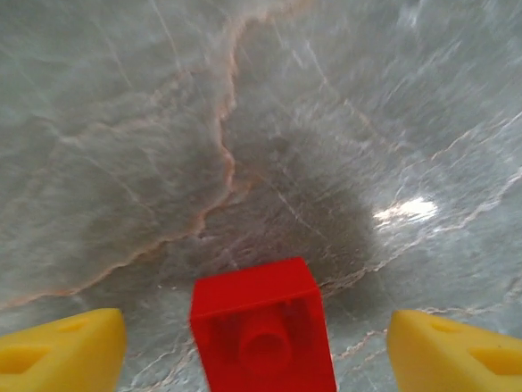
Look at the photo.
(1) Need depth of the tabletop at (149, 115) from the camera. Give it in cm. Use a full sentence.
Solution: The estimated depth of the tabletop at (149, 115) from the camera is 9.2 centimetres.
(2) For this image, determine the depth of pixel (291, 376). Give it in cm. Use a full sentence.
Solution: The range from the camera to pixel (291, 376) is 9.1 centimetres.
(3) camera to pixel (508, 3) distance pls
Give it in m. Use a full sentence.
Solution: The estimated depth of pixel (508, 3) from the camera is 0.095 metres.
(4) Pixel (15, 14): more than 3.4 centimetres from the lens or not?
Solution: yes
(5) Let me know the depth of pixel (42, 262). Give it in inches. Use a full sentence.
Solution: The estimated depth of pixel (42, 262) from the camera is 3.9 inches.
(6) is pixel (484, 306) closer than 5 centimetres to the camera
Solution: no
